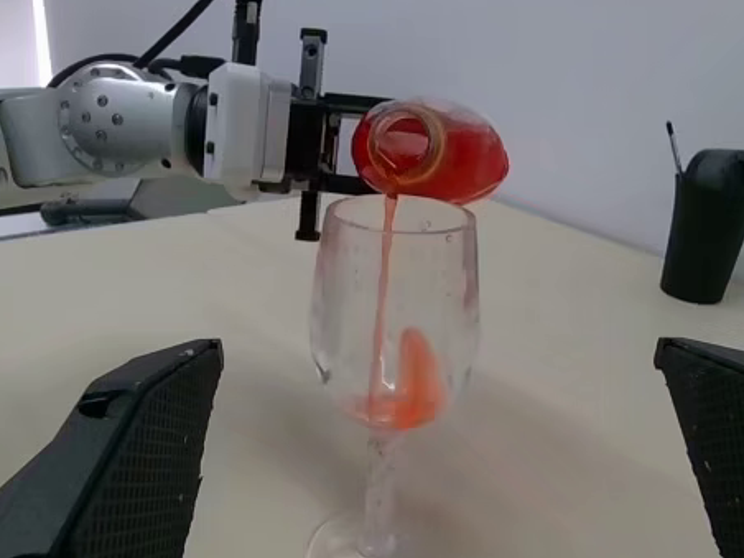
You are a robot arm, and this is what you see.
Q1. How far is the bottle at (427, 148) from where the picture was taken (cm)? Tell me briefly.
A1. The bottle at (427, 148) sits 28.9 cm from the camera.

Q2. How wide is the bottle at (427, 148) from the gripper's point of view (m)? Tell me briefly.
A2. Measured across, the bottle at (427, 148) comes to 0.042 m.

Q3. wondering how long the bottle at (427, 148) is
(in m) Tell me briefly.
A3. The longest side of the bottle at (427, 148) is approximately 0.074 m.

